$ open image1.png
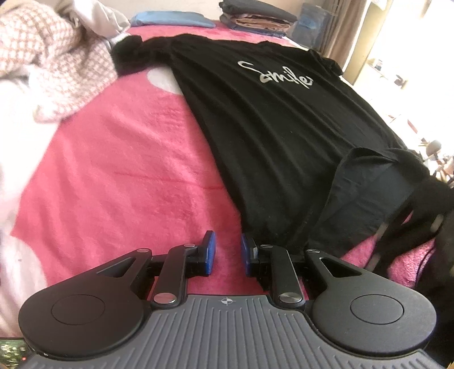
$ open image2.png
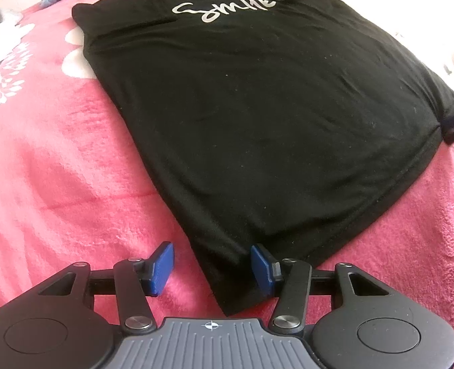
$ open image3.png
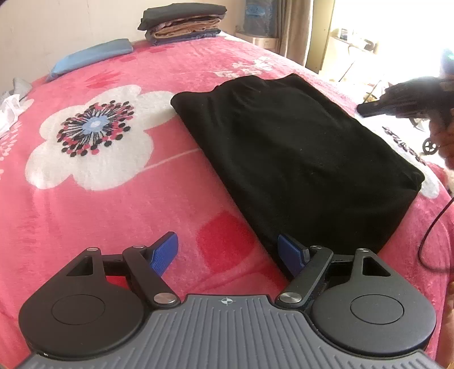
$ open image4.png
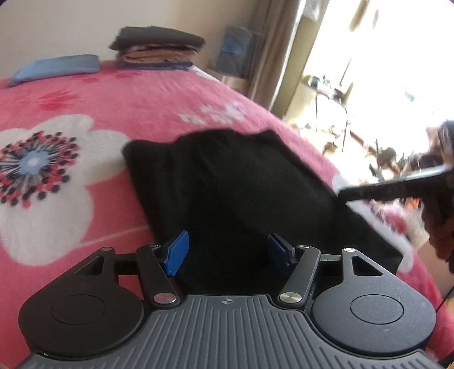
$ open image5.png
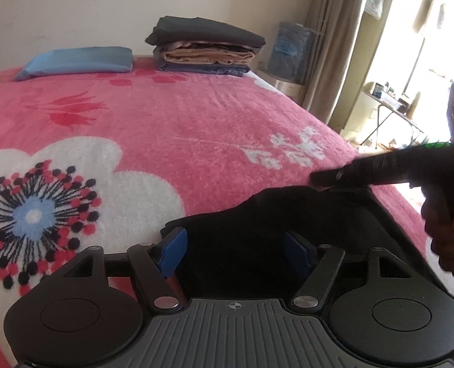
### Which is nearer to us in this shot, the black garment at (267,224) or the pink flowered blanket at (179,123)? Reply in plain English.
Between the black garment at (267,224) and the pink flowered blanket at (179,123), the one that comes first in depth is the black garment.

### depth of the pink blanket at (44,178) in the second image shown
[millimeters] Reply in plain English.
From the lens, the pink blanket at (44,178) in the second image shown is about 170 millimeters away.

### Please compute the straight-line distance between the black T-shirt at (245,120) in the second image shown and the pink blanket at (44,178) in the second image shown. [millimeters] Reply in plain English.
Measured point to point, the black T-shirt at (245,120) in the second image shown and the pink blanket at (44,178) in the second image shown are 180 millimeters apart.

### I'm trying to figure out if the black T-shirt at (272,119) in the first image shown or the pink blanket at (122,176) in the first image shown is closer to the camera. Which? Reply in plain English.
Weighing the black T-shirt at (272,119) in the first image shown against the pink blanket at (122,176) in the first image shown for camera distance, the nearer is the pink blanket.

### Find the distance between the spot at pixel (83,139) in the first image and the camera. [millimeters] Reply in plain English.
From the lens, the spot at pixel (83,139) in the first image is about 184 millimeters away.

